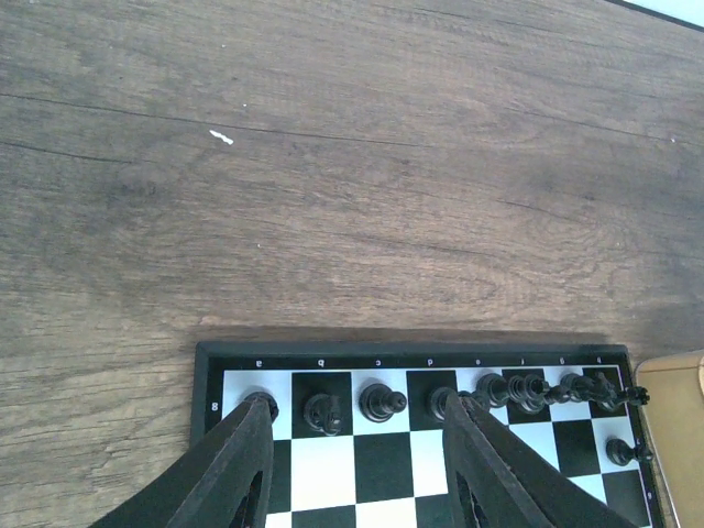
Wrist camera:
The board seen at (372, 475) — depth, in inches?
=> Its depth is about 8.4 in.
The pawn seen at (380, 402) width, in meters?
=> Roughly 0.021 m.
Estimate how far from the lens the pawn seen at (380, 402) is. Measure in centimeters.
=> Estimated at 21.5 cm.
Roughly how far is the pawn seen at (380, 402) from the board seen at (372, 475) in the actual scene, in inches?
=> approx 1.5 in
